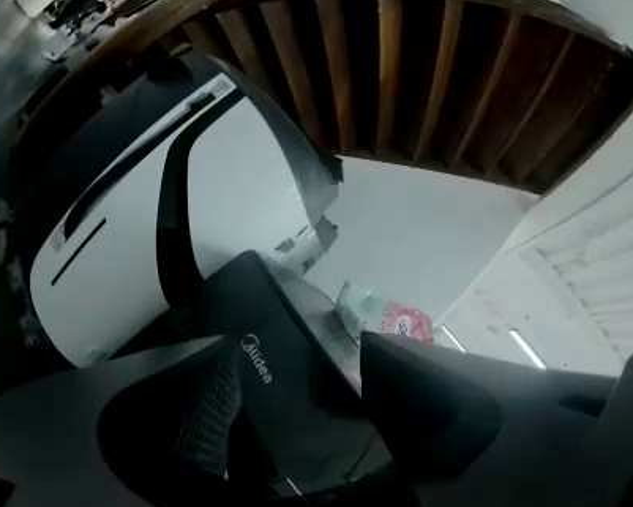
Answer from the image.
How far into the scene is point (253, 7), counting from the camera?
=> Roughly 31.5 inches from the viewpoint.
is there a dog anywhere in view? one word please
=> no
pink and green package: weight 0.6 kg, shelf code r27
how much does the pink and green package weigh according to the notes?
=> the pink and green package weighs 0.6 kg.
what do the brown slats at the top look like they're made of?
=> wood
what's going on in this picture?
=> a tilted gripper-camera view shows a black and white appliance with a brand name on it, a pink and green package behind it, pale surfaces and a row of brown slats along the top.
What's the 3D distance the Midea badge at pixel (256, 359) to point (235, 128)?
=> 17.8 inches
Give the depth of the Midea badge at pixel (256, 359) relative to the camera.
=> Looks like 8.1 inches.
